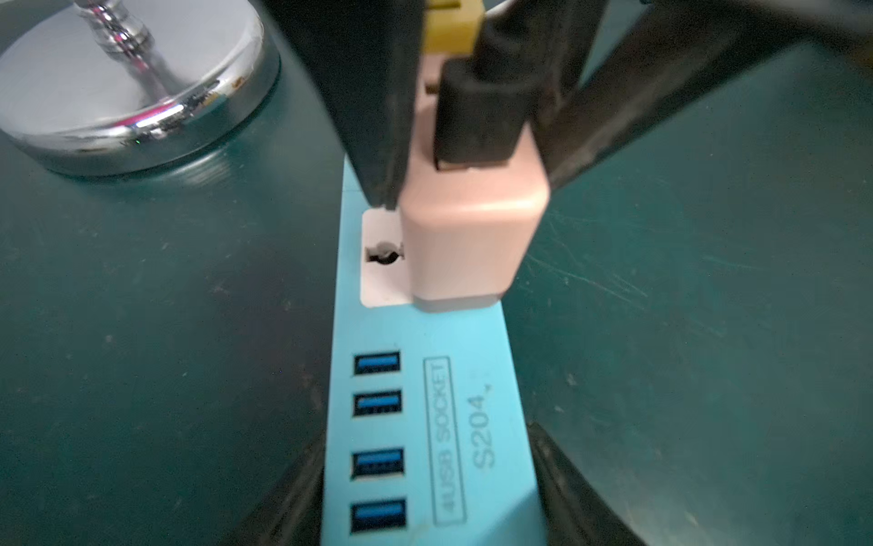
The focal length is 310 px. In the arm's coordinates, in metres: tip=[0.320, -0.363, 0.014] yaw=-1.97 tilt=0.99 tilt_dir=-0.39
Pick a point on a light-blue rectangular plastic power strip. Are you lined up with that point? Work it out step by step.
Light-blue rectangular plastic power strip: at (426, 426)
Spot straight below the gripper: (433, 440)
Gap right in the picture ≈ -0.001 m
Gap up in the picture ≈ 0.002 m
Picture right, in the arm's axes = (cos(yaw), sin(yaw)) = (cos(-1.97), sin(-1.97)) = (-0.389, -0.921)
Picture up, in the arm's axes = (-sin(yaw), cos(yaw)) = (0.921, -0.389)
Move = gap right * picture right + gap up * picture up = -0.001 * (-0.389, -0.921) + 0.002 * (0.921, -0.389) = (0.002, 0.000) m
Goal = tip + move = (0.320, -0.363) + (0.002, 0.000) = (0.322, -0.363) m
Length of the move = sqrt(0.002^2 + 0.000^2) = 0.002 m
Lined up (within 0.02 m)? 0.002 < 0.02, so yes
